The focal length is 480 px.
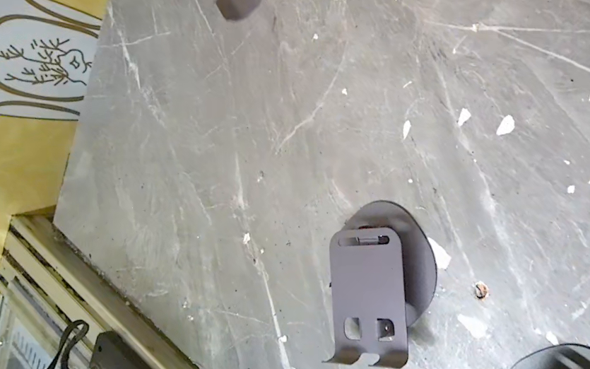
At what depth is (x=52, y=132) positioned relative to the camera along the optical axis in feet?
2.167

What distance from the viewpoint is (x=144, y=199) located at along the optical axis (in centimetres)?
51.9

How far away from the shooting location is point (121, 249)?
1.777 feet

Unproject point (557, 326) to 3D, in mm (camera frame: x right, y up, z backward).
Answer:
(149, -78, -246)

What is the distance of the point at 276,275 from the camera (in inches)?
15.72

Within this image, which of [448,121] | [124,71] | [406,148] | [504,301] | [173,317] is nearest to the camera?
[504,301]

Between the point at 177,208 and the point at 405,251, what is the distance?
0.240m

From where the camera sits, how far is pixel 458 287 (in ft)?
0.952

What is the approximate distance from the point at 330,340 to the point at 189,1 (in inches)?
12.20

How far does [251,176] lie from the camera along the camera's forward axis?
0.421m

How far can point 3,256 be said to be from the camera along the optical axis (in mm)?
691

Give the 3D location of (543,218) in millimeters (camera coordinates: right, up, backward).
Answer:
(144, -19, -253)

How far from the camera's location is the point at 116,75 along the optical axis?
0.555m

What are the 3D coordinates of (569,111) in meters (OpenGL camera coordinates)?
(0.156, 0.040, -0.243)

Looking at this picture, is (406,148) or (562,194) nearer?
(562,194)

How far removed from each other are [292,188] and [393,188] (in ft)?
0.302

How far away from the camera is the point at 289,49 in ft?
1.297

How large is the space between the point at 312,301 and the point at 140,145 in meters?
0.245

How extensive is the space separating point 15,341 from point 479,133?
59.6 centimetres

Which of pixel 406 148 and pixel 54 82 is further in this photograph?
pixel 54 82

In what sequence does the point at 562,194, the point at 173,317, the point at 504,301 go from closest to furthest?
the point at 562,194 → the point at 504,301 → the point at 173,317

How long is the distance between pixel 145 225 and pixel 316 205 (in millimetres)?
208

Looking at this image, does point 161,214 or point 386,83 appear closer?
point 386,83
